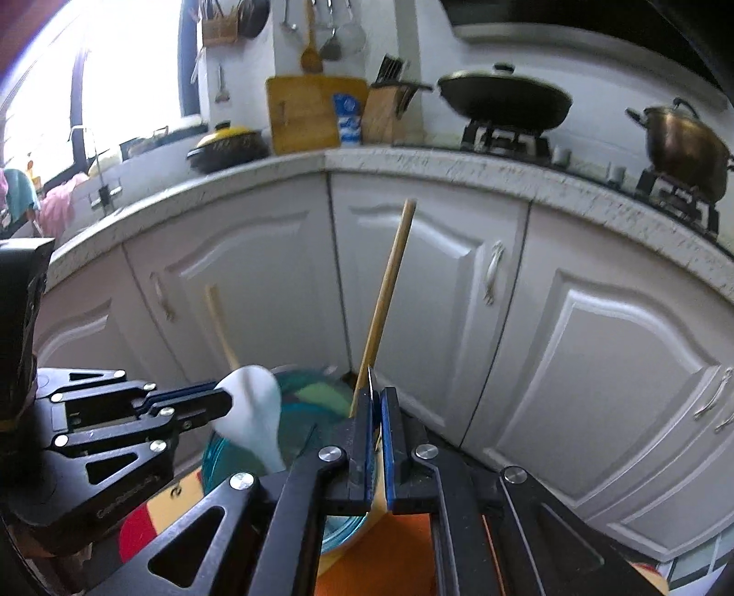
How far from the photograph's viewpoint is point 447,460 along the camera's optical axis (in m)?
0.08

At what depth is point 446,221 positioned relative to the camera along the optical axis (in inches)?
17.20

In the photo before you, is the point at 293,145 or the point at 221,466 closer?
the point at 221,466

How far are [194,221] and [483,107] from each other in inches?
24.39

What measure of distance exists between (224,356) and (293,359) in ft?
0.72

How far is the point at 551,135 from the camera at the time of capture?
581 mm

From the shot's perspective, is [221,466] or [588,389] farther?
[588,389]

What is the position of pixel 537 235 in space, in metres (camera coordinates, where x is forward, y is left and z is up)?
(0.334, -0.236, 0.127)

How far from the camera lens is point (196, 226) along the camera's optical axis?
433 mm

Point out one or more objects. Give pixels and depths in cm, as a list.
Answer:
- bowl (213, 458): 16.1 cm
- pale knife blade (255, 412): 16.9 cm

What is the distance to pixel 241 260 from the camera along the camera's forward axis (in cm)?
54.1

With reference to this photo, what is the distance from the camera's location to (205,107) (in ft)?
2.20

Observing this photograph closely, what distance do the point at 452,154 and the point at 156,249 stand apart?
1.719 feet

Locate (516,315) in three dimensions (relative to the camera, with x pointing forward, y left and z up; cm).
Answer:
(42.2, -24.1, 1.7)

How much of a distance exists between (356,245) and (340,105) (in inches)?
21.06

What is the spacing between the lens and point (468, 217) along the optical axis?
40.3 cm

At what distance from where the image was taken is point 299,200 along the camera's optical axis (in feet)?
1.87

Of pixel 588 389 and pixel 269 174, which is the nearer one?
pixel 588 389
